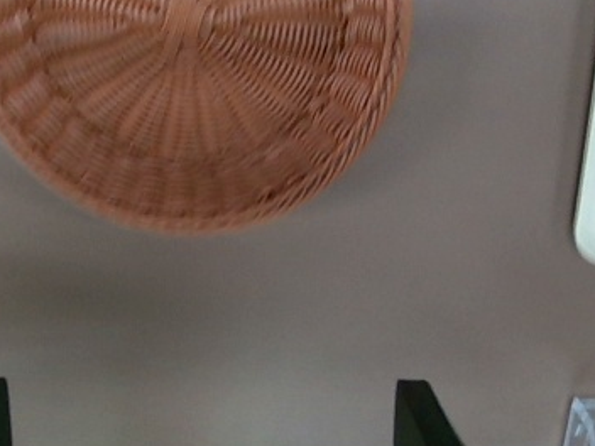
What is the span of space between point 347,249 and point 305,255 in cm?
3.5

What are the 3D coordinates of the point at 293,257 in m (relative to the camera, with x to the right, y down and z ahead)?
(-0.004, 0.028, 0.548)

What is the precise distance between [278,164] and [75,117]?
0.153m

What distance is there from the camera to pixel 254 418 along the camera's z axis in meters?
0.624

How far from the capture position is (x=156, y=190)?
1.566 ft

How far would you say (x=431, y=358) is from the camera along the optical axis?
60.1cm

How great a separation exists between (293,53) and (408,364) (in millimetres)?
304

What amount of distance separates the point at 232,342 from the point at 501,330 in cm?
23.5

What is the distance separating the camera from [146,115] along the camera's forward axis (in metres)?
0.472

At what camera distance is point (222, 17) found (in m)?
0.438

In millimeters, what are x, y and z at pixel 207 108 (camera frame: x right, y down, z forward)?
(-66, -83, 470)

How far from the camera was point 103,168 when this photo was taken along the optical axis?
1.544 ft

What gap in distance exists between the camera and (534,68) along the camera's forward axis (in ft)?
1.587

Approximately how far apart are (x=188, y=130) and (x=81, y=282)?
0.172 m

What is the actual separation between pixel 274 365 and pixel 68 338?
0.185 meters

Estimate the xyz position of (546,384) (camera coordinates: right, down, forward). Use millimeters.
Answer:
(225, 146, 620)

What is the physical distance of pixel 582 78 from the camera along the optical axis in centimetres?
49.0

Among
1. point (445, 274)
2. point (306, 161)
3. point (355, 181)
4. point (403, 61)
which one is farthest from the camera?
point (445, 274)

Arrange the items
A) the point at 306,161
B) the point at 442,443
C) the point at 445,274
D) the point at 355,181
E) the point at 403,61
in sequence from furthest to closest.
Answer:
the point at 445,274
the point at 355,181
the point at 306,161
the point at 403,61
the point at 442,443

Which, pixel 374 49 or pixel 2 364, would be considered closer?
pixel 374 49

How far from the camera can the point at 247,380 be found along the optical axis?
0.605m

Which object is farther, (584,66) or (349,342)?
(349,342)

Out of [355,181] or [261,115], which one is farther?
[355,181]
